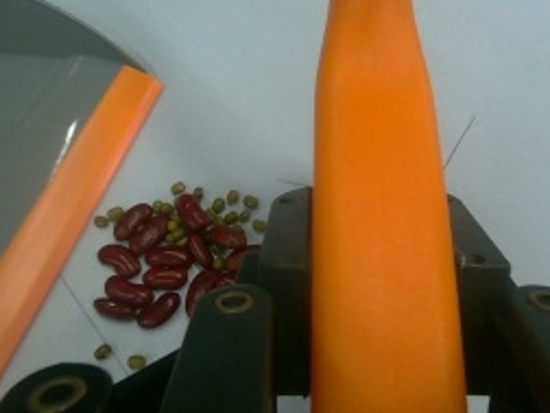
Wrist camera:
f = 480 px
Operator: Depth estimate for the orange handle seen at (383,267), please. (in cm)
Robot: The estimated depth of the orange handle seen at (383,267) from the camera is 7.5 cm.
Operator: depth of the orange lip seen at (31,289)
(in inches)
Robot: The orange lip seen at (31,289) has a depth from the camera of 6.5 in.
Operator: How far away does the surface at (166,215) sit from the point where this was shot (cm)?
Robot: Measured from the camera, the surface at (166,215) is 17.5 cm away.
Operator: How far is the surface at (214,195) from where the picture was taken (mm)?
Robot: The distance from the camera to the surface at (214,195) is 180 mm.
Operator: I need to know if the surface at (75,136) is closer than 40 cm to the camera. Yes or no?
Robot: Yes
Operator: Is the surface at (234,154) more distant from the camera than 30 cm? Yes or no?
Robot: No
